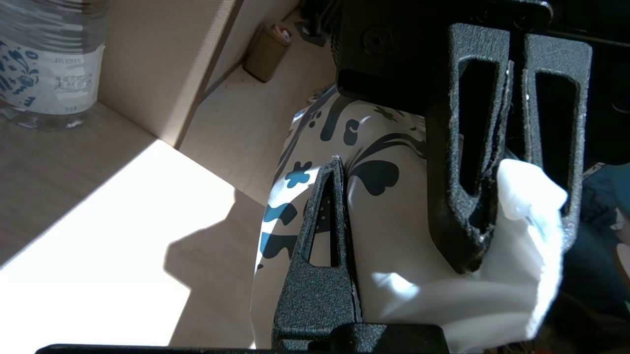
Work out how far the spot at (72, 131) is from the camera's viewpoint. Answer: ~26.0 centimetres
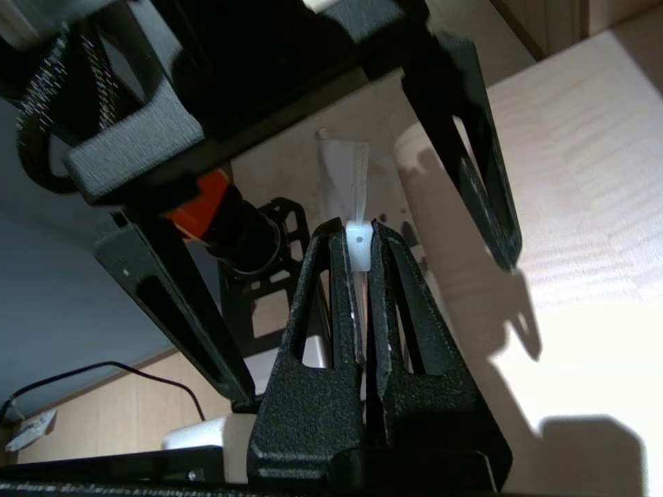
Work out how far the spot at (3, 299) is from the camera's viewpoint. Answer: ~108.0 centimetres
